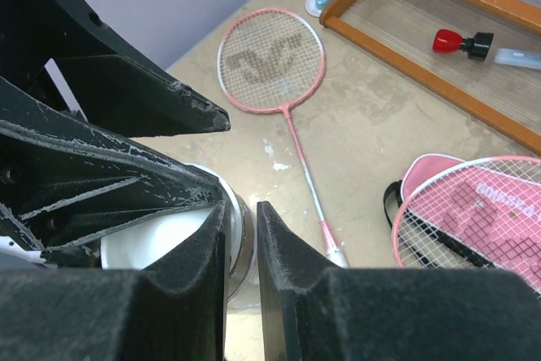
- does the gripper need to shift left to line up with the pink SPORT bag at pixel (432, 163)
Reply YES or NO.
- NO
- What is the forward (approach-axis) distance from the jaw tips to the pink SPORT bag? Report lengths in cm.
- 23.5 centimetres
